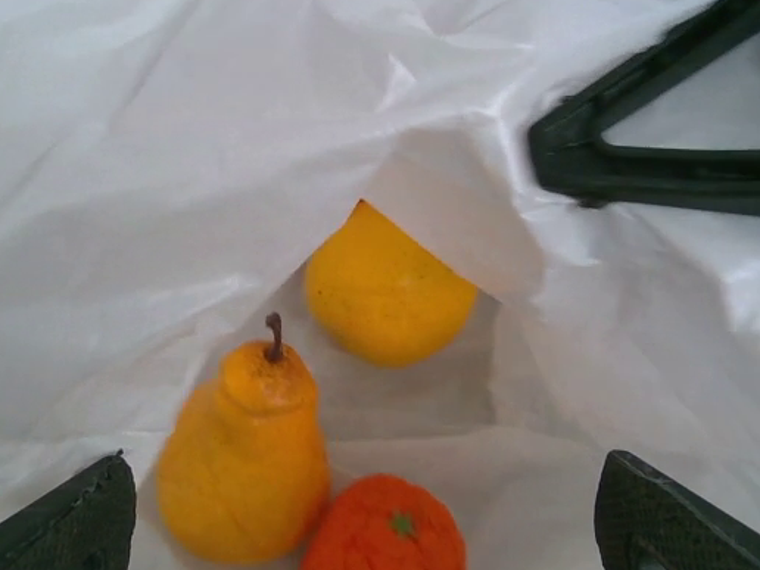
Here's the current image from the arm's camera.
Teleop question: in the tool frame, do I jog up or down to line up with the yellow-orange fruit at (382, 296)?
You'd move down.
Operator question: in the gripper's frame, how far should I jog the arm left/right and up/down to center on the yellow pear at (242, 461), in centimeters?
Move the gripper 4.2 cm left and 7.4 cm down.
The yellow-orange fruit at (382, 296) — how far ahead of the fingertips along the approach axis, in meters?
Approx. 0.140 m.
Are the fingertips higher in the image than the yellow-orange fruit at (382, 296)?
No.
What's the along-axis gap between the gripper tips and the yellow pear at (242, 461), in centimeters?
I'd say 8.1 cm.
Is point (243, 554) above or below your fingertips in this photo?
In the photo, point (243, 554) is below the fingertips.
